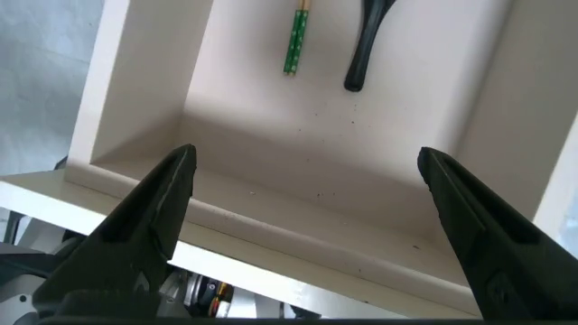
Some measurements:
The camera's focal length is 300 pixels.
### What depth would a depth sensor at the camera report for point (x=381, y=271)? Answer in mm. Return JSON.
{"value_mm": 227}

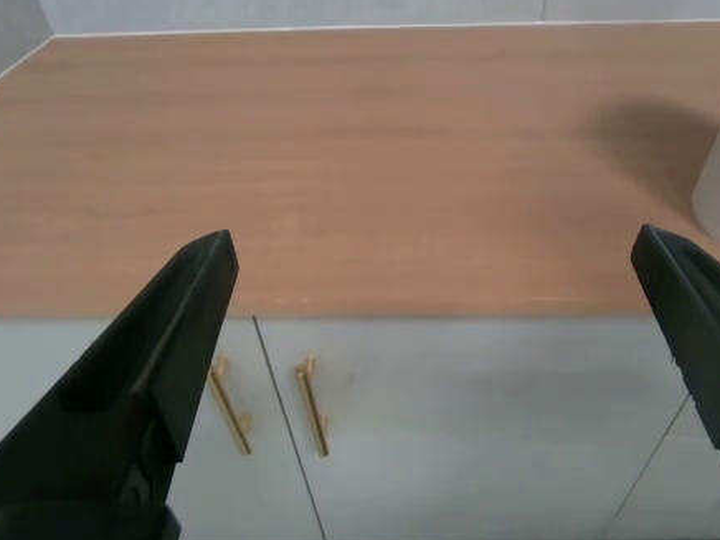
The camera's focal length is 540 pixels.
### What depth would a depth sensor at the camera report for point (x=611, y=15)? Answer in mm. Return JSON.
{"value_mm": 836}

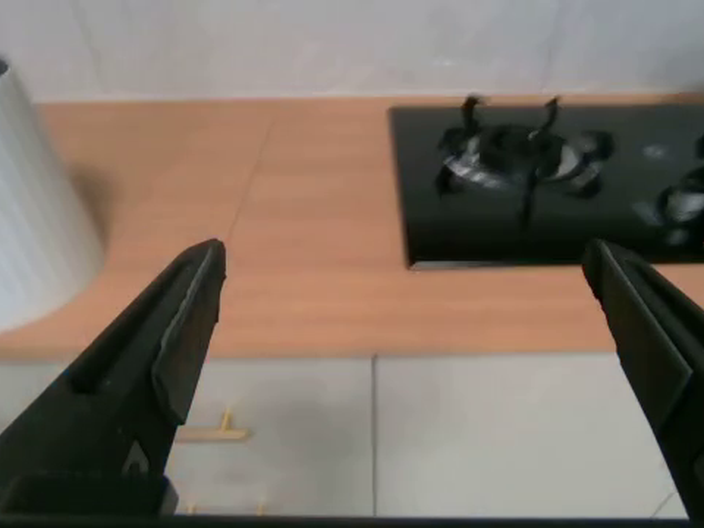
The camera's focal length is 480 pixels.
### What depth would a depth sensor at the camera report for point (x=79, y=176)? Answer in mm. Return JSON.
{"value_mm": 669}

